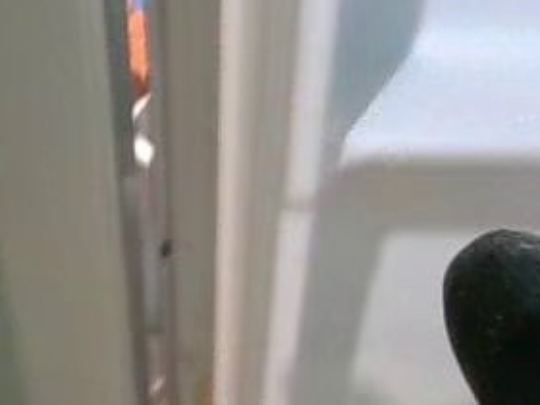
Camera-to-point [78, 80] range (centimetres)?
roughly 36.6 cm
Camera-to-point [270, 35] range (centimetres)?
roughly 25.6 cm
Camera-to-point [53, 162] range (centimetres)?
roughly 40.1 cm
